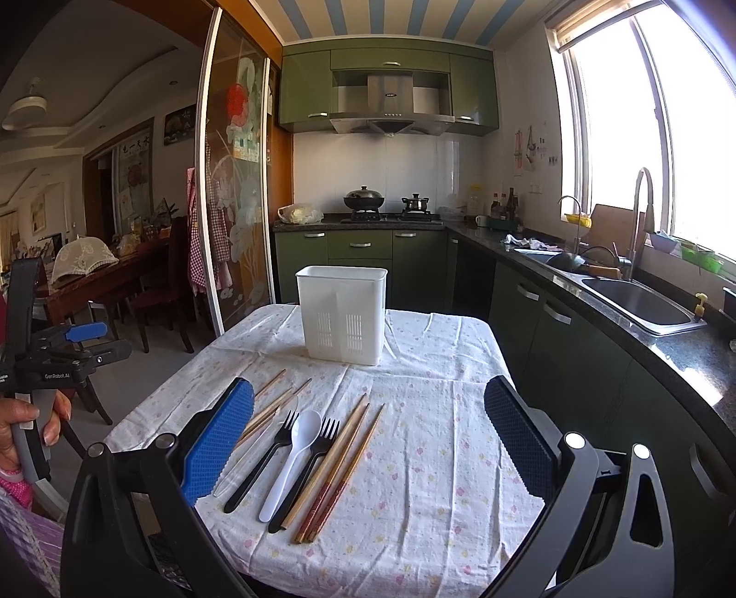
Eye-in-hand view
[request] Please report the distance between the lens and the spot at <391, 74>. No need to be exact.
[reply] Roughly 170 cm
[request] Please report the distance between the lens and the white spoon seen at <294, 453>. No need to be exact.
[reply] Roughly 30 cm
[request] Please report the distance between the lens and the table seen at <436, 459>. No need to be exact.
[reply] Roughly 29 cm
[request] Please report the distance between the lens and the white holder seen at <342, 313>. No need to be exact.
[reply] Roughly 45 cm
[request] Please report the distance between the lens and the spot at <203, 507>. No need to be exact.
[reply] Roughly 21 cm
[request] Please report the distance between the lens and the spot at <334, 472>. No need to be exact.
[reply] Roughly 27 cm
